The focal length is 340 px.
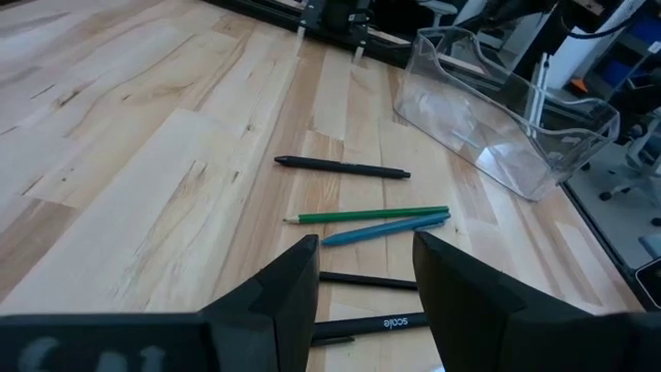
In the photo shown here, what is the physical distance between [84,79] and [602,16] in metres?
0.55

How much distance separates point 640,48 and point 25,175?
485.5 cm

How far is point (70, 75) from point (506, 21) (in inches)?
18.96

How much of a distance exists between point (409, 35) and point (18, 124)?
667mm

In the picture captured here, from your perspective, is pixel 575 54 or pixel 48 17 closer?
pixel 48 17

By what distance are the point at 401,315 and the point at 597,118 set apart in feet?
1.42

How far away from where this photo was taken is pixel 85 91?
1.022 feet

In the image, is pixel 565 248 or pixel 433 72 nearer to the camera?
pixel 565 248

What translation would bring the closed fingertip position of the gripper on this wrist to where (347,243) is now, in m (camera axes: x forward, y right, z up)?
(0.165, 0.001, -0.025)

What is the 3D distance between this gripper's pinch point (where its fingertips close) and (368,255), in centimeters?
16.8

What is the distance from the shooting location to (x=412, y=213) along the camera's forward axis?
0.32m

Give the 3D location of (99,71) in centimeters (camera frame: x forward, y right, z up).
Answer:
(34.1, -24.1, 12.1)

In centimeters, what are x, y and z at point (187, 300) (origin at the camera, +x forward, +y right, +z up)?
(20.3, -8.9, -6.8)

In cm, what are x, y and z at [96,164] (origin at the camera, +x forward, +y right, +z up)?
(25.5, -18.2, 1.9)

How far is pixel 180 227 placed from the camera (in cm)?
23.8

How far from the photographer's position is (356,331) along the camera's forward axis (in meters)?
0.22

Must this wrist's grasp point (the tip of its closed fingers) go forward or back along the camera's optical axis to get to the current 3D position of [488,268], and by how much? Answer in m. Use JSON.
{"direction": "back", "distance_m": 0.031}

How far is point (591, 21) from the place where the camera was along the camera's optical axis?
38.8 cm

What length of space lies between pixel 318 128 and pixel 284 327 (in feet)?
1.12

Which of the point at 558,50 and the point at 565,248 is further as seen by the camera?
the point at 558,50

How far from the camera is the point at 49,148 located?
252 millimetres

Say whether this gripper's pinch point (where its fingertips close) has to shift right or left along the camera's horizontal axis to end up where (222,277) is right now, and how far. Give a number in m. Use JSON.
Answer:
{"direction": "left", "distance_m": 0.084}

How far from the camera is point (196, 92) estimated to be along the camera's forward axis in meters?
0.37

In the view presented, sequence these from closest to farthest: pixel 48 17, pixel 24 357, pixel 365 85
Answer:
1. pixel 24 357
2. pixel 48 17
3. pixel 365 85

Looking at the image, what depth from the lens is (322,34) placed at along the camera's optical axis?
22.94 inches

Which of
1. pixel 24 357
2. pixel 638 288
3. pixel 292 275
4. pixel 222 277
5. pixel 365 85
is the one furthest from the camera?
pixel 365 85

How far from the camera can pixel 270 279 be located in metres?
0.07
